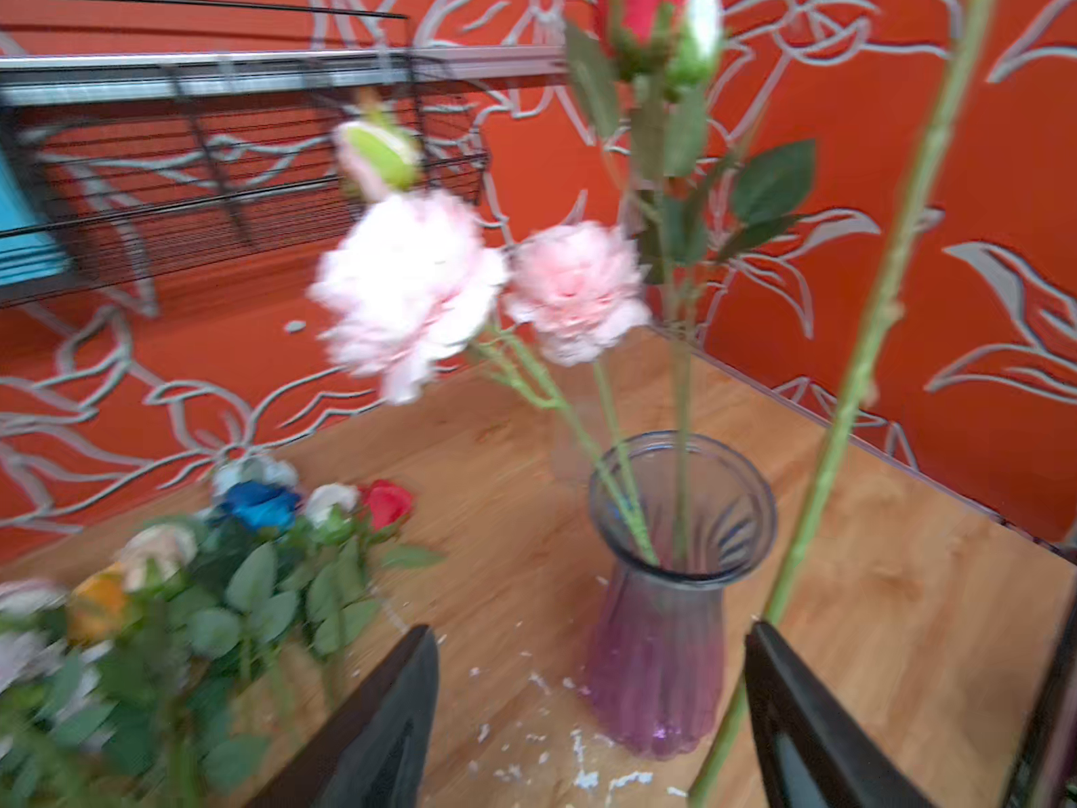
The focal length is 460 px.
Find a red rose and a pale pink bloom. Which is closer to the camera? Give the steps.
Red rose: at (389, 501), depth ≈ 47.8 cm
Pale pink bloom: at (411, 278), depth ≈ 14.8 cm
Comparison: 14.8 < 47.8
Closer to the camera: pale pink bloom
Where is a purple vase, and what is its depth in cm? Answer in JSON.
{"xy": [655, 659], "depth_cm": 27.8}
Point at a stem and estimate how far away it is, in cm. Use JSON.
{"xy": [619, 445], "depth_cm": 26.1}
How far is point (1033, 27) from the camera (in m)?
0.408
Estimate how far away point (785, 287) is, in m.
0.685
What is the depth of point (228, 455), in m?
0.587
